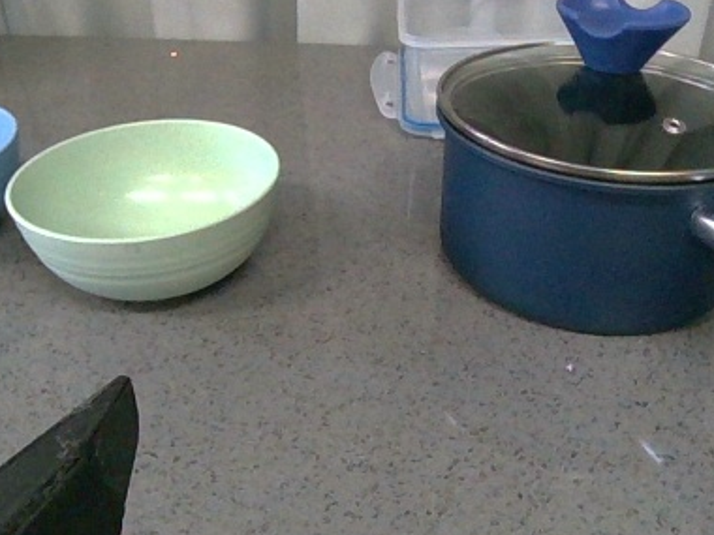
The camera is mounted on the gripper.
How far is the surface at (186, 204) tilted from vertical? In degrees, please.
50 degrees
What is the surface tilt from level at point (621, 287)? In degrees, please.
85 degrees
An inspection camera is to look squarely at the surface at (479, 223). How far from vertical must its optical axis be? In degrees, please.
86 degrees
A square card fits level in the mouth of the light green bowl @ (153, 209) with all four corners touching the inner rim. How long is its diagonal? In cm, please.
12 centimetres
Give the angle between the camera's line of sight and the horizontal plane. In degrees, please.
33 degrees
